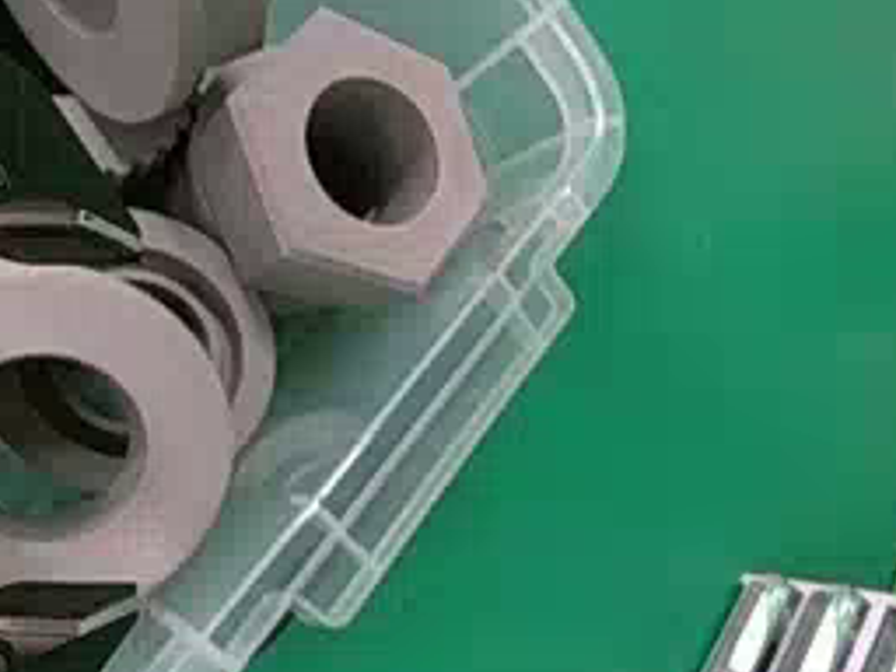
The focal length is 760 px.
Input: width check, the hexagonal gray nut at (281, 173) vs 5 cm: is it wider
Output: yes
